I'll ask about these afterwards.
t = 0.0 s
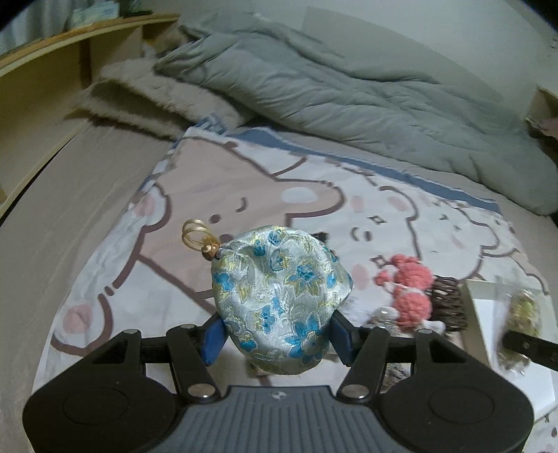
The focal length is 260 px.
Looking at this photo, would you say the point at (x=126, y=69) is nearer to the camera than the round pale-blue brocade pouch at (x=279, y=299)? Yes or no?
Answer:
No
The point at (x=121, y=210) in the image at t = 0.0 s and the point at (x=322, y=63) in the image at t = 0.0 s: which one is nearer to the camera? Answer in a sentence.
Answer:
The point at (x=121, y=210) in the image at t = 0.0 s and the point at (x=322, y=63) in the image at t = 0.0 s differ in depth, and the closer of them is the point at (x=121, y=210) in the image at t = 0.0 s.
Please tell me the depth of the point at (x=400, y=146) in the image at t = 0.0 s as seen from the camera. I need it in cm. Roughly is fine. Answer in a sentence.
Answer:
The z-distance from the camera to the point at (x=400, y=146) in the image at t = 0.0 s is 68 cm.
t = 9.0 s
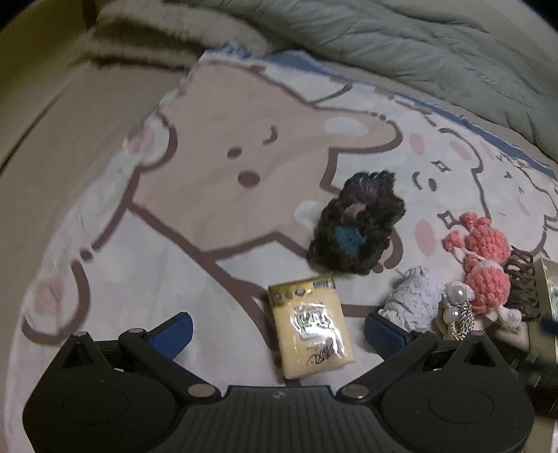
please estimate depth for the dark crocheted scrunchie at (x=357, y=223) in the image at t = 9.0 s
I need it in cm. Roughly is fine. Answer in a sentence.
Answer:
Seen from the camera, the dark crocheted scrunchie at (x=357, y=223) in the image at t = 9.0 s lies at a depth of 20 cm.
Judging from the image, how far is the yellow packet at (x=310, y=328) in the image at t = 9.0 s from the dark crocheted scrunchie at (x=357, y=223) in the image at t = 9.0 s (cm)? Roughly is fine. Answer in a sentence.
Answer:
The 3D distance between the yellow packet at (x=310, y=328) in the image at t = 9.0 s and the dark crocheted scrunchie at (x=357, y=223) in the image at t = 9.0 s comes to 9 cm.
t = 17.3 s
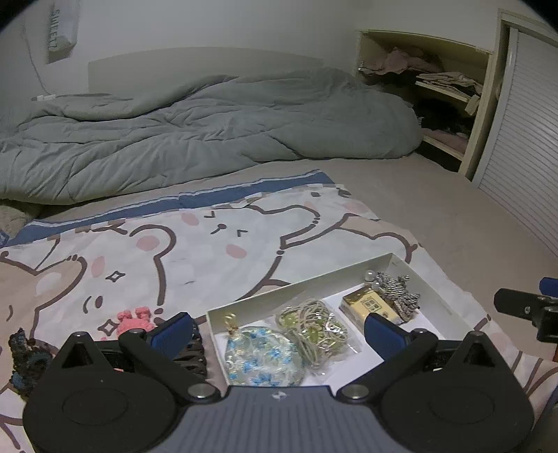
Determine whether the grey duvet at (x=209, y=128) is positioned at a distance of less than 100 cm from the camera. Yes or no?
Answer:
Yes
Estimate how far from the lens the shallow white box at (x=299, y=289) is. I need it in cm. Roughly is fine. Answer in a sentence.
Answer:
Looking through the camera, the shallow white box at (x=299, y=289) is about 36 cm away.
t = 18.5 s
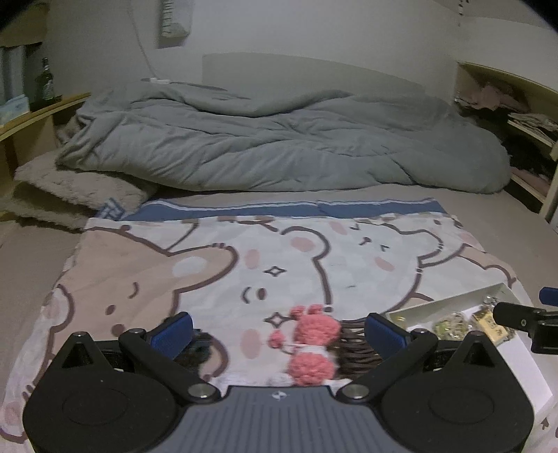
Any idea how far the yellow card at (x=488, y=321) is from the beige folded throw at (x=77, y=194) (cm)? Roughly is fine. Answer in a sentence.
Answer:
Measured in 3D, the distance from the yellow card at (x=488, y=321) to the beige folded throw at (x=77, y=194) is 91 cm.
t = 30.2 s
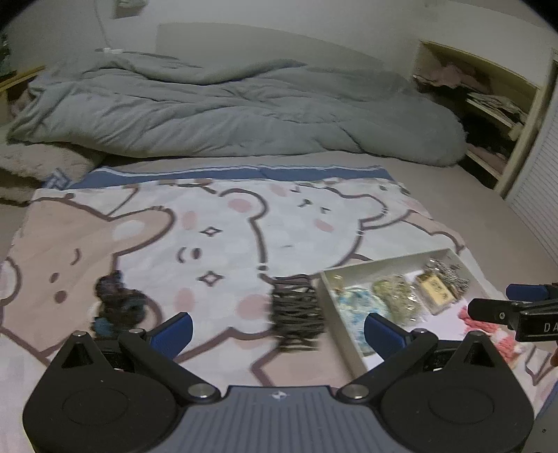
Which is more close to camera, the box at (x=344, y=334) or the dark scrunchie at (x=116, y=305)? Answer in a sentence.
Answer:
In the comparison between the box at (x=344, y=334) and the dark scrunchie at (x=116, y=305), the closer to the camera is the dark scrunchie.
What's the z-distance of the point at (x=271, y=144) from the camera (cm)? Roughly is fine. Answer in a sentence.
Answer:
Relative to the camera, the point at (x=271, y=144) sits at a depth of 72 cm.
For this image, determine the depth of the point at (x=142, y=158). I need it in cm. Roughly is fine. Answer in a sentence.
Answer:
Seen from the camera, the point at (x=142, y=158) lies at a depth of 62 cm.
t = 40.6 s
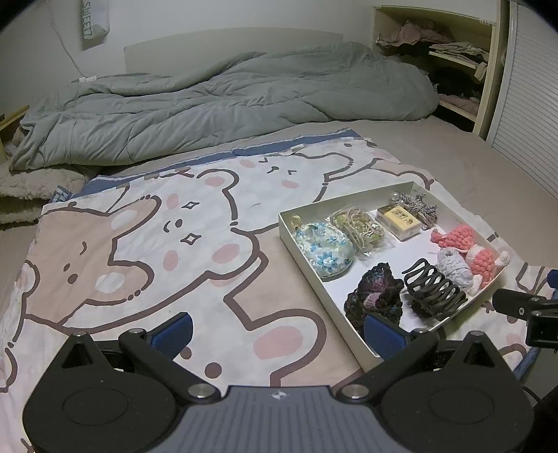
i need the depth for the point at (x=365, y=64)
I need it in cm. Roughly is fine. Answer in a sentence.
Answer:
The distance between the lens and the point at (x=365, y=64) is 99 cm.
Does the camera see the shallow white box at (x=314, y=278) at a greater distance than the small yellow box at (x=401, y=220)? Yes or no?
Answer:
No
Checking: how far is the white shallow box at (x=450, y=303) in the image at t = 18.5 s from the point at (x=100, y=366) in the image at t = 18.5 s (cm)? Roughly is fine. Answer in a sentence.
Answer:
Going straight from the white shallow box at (x=450, y=303) in the image at t = 18.5 s to the point at (x=100, y=366) in the image at t = 18.5 s covers 46 cm.
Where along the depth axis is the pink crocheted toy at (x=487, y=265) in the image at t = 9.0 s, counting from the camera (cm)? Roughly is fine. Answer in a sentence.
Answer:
The pink crocheted toy at (x=487, y=265) in the image at t = 9.0 s sits 21 cm from the camera.
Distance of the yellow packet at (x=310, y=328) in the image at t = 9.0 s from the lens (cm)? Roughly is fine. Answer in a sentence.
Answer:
The camera sees the yellow packet at (x=310, y=328) in the image at t = 9.0 s at a depth of 19 cm.
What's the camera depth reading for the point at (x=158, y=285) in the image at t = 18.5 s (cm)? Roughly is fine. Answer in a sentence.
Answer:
The point at (x=158, y=285) in the image at t = 18.5 s is at a depth of 41 cm.
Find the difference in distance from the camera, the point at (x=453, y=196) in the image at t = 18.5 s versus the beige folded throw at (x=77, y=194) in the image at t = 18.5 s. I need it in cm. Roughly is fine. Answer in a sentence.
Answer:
The distance from the camera to the point at (x=453, y=196) in the image at t = 18.5 s minus the distance to the beige folded throw at (x=77, y=194) in the image at t = 18.5 s comes out to 30 cm.
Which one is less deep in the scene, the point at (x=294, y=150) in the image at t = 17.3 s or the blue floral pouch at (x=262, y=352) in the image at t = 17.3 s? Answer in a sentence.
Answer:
Checking the point at (x=294, y=150) in the image at t = 17.3 s against the blue floral pouch at (x=262, y=352) in the image at t = 17.3 s, the one with less depth is the blue floral pouch at (x=262, y=352) in the image at t = 17.3 s.
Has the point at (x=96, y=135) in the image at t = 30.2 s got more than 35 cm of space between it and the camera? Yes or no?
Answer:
Yes
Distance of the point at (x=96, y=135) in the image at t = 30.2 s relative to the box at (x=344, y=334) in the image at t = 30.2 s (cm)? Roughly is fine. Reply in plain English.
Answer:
Straight-line distance, the box at (x=344, y=334) in the image at t = 30.2 s to the point at (x=96, y=135) in the image at t = 30.2 s: 68 cm.
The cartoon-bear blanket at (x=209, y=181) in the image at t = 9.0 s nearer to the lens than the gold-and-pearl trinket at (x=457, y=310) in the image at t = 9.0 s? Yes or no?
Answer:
No
